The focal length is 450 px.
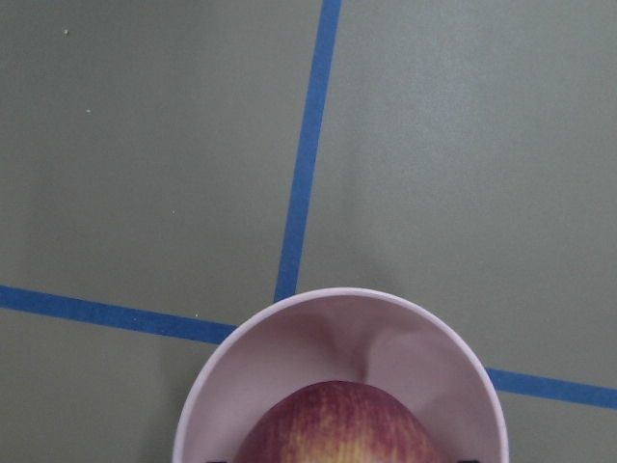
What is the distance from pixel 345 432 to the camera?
154mm

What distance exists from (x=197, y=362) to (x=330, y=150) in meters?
0.12

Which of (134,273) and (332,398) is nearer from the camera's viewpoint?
(332,398)

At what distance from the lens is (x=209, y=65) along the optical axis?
8.95 inches

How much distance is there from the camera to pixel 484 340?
22.6 centimetres

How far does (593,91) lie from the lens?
248mm

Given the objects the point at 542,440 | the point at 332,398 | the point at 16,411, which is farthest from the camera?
the point at 542,440

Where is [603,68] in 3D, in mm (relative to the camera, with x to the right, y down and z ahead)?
(166, -93, 250)

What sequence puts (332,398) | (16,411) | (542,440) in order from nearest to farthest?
(332,398), (16,411), (542,440)

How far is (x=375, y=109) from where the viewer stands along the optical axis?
23.4 cm

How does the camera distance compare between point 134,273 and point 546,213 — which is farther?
point 546,213

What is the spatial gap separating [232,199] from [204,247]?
2.7cm

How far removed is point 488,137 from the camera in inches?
9.40

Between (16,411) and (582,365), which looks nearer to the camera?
(16,411)

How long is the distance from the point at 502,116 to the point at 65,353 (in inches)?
9.82

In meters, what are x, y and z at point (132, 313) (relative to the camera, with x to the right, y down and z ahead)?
(-0.083, 0.037, 0.210)

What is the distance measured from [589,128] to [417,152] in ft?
0.33

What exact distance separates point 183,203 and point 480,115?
0.16m

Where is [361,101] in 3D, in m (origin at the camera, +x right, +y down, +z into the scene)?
(0.027, -0.069, 0.234)

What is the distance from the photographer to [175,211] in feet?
0.71

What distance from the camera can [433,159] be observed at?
23.4cm

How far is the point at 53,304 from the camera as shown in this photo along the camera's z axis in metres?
0.21

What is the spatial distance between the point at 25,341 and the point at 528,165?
0.26m
